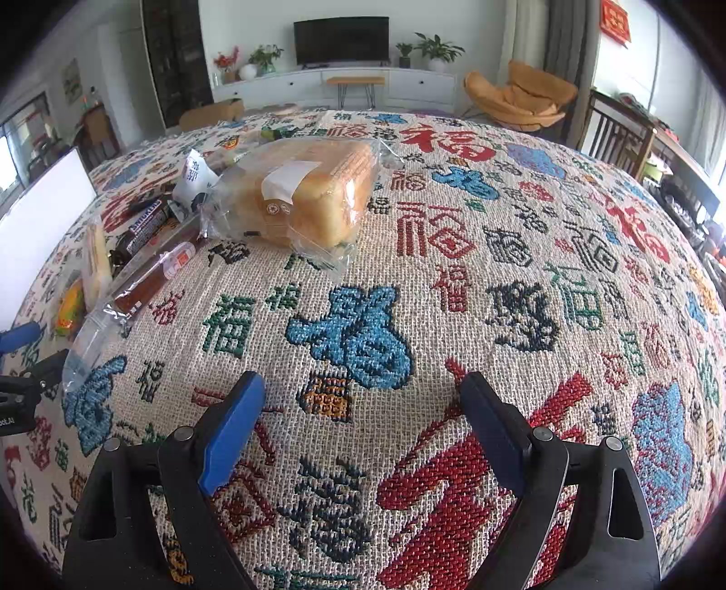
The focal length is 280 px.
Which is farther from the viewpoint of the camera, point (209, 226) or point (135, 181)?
point (135, 181)

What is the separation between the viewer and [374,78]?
178.1cm

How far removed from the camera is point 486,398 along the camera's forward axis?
0.085m

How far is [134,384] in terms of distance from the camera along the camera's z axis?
0.359ft

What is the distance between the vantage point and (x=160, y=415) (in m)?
0.101

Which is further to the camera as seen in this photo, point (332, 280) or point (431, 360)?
point (332, 280)

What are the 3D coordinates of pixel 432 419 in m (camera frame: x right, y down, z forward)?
(0.029, 0.048, 0.104)

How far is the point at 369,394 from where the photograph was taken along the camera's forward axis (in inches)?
4.39

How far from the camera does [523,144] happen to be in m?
0.311

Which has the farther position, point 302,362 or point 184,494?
point 302,362

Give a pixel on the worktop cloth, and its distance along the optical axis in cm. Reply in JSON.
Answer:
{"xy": [499, 218], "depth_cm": 18.7}

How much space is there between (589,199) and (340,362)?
0.321 meters

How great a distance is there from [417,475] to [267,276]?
12.5cm

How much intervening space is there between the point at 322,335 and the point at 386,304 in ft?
0.116

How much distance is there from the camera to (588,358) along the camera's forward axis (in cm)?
11.5

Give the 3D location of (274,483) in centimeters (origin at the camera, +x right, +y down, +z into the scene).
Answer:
(-3.3, 6.9, 8.7)

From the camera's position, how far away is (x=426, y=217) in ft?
0.603

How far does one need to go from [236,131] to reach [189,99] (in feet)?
10.024
